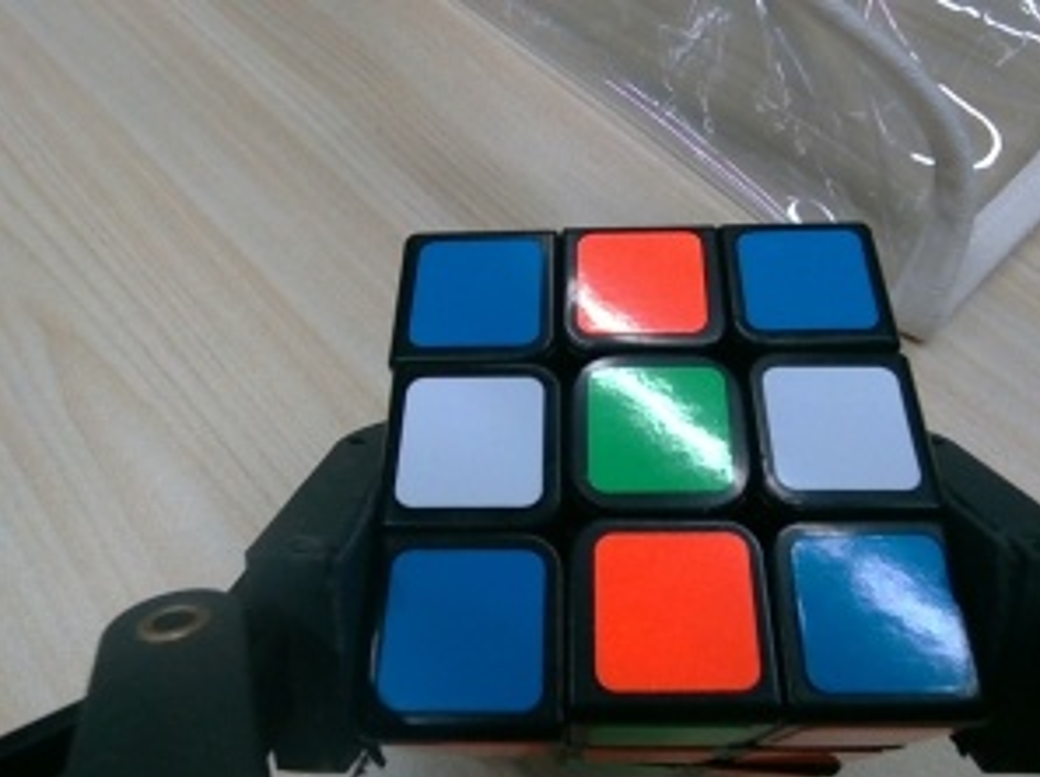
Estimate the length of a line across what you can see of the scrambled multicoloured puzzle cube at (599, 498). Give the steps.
Physical size ≈ 4.9 cm
Endpoints: (386, 498), (936, 498)
Size in pixels = 936 - 386 = 550 px
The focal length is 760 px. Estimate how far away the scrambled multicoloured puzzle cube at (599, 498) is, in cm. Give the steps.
Distance from the camera = focal length · physical size / size in pixels = 760 · 4.9 / 550 = 6.8 cm
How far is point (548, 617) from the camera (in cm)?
6.4
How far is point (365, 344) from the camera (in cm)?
15.2
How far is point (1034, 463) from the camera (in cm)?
14.0
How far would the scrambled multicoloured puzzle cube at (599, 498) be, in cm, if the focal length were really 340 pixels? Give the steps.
Distance from the camera = focal length · physical size / size in pixels = 340 · 4.9 / 550 = 3.0 cm
